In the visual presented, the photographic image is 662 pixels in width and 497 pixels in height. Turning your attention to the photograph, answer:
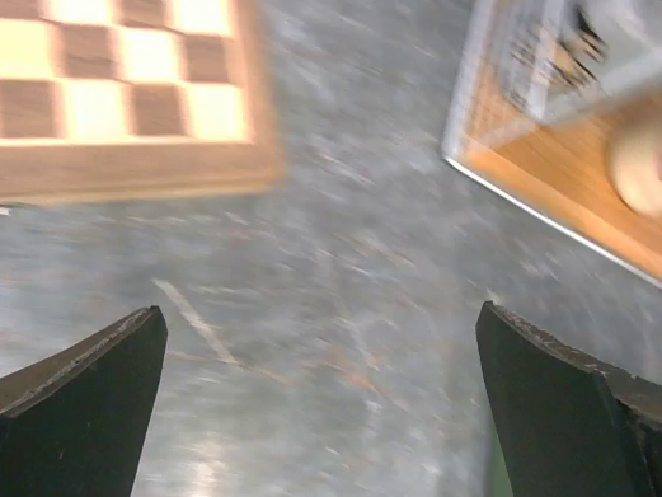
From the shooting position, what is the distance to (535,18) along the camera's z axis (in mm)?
381

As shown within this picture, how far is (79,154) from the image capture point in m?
0.265

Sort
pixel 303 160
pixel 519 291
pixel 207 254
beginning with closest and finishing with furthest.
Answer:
pixel 207 254 < pixel 303 160 < pixel 519 291

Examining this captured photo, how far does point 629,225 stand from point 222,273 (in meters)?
0.363

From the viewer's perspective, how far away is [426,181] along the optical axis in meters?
0.394

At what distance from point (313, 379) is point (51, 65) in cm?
21.9

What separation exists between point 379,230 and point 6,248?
0.217 m

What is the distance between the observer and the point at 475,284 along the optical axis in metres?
0.401

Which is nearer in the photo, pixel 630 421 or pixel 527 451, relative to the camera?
pixel 630 421

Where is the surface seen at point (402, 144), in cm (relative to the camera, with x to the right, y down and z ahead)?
(5.0, -7.4, 39.0)

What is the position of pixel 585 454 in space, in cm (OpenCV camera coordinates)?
(4.2, 3.4, 9.1)

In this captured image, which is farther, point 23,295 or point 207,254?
point 207,254

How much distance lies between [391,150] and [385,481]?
0.218m

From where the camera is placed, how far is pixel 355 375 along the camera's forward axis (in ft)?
1.124

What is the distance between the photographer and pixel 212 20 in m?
0.309

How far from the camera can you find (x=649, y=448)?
0.073 m

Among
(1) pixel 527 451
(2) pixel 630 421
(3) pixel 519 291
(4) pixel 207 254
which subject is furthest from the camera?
(3) pixel 519 291

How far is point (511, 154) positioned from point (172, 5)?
10.38 inches

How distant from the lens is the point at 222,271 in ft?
1.031

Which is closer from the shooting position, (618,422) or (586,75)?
(618,422)

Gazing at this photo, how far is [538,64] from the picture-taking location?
355mm

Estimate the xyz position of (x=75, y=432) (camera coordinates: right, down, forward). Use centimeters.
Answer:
(-4.5, 3.3, 9.6)

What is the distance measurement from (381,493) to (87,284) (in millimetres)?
214
